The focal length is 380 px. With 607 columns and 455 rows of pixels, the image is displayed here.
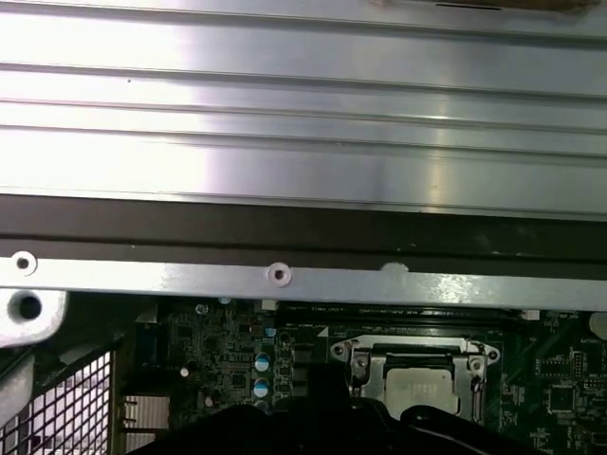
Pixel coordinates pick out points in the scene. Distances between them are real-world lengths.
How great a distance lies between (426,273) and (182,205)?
0.163ft

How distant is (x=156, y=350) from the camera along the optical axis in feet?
0.710

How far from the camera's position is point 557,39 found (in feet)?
0.809

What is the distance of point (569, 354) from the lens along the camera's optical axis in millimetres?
229

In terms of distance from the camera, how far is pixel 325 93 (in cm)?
24.2

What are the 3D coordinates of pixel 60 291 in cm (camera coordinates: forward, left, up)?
(7.4, 4.8, -1.2)

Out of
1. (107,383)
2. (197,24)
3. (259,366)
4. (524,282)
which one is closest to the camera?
(524,282)

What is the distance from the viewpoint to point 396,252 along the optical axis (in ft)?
0.245

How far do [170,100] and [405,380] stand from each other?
0.225 metres

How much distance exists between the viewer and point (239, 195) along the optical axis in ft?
0.797

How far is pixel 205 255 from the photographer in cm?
7.4

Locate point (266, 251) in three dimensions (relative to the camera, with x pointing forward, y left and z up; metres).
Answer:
(0.074, 0.007, -0.004)

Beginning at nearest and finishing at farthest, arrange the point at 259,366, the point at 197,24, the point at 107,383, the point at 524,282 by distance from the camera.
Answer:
the point at 524,282, the point at 107,383, the point at 259,366, the point at 197,24

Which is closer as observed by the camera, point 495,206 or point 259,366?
point 259,366

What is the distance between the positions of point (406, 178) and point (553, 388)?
158 millimetres

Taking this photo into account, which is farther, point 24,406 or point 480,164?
point 480,164

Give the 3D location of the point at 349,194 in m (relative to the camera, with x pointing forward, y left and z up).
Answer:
(0.247, -0.031, 0.025)

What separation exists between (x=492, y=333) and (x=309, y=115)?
0.177 m

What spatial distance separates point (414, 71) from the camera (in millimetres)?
244

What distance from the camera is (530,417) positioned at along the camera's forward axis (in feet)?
0.748

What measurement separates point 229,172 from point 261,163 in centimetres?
2.2

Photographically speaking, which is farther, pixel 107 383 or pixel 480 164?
pixel 480 164

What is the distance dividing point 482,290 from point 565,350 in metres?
0.208
